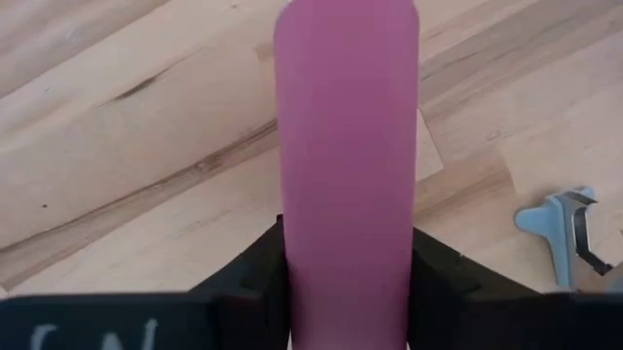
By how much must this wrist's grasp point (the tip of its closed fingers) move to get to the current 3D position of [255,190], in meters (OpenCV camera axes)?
(-0.036, -0.014, 0.031)

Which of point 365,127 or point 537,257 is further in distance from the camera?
point 537,257

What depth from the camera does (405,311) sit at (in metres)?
0.08

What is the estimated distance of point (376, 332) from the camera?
0.243ft

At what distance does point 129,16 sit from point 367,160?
0.395 feet

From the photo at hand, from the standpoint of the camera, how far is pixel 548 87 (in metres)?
0.14

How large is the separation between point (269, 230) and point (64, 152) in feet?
0.35

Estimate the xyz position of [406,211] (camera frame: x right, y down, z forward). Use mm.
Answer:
(20, 7, 69)

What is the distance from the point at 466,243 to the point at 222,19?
0.15m

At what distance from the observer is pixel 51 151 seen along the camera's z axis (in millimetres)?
134

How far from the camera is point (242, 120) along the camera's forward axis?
135 millimetres

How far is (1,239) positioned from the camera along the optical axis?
140mm

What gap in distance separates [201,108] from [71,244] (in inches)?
3.44

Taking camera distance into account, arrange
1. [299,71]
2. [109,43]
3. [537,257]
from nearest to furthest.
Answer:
[299,71]
[109,43]
[537,257]

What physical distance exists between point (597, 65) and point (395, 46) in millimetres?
134

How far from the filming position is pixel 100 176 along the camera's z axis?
0.14m

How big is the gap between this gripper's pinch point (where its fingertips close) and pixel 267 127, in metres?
0.06

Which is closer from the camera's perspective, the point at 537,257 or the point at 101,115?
the point at 101,115

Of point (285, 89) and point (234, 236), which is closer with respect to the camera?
point (285, 89)

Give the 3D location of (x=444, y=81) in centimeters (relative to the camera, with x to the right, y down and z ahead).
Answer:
(5.6, -4.2, 13.5)

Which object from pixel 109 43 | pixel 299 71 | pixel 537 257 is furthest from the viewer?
pixel 537 257

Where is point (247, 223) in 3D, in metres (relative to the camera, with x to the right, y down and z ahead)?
(-0.030, 0.021, 0.144)

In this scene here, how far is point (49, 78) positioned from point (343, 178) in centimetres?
13.7

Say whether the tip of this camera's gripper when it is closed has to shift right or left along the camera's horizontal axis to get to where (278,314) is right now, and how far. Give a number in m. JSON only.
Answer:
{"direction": "left", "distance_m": 0.018}

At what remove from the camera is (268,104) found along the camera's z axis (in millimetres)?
134

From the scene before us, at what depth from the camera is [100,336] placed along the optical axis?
36 mm

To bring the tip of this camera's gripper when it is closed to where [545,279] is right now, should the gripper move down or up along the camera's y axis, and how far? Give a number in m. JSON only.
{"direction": "down", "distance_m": 0.032}
